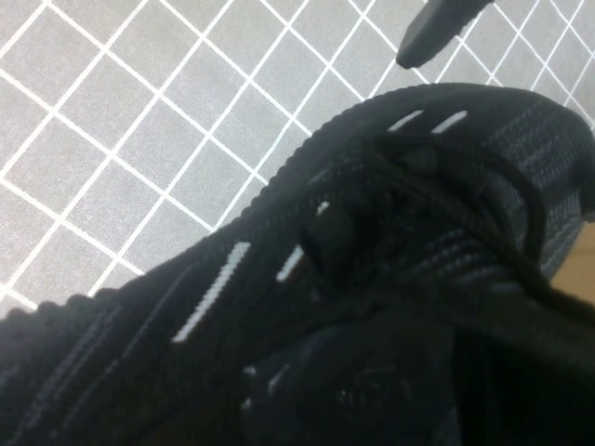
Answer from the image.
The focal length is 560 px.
Input: Is distance camera to the spot at <69, 160> smaller than 5.9 inches?
Output: no
Input: So which is further, the spot at <131, 120> or the spot at <565, 37>? Reply in plain English.
Output: The spot at <565, 37> is further.
Input: Determine the additional camera distance of the spot at <567, 64> over the spot at <19, 189>. Reply in plain English.
Output: Around 6.9 inches deeper.
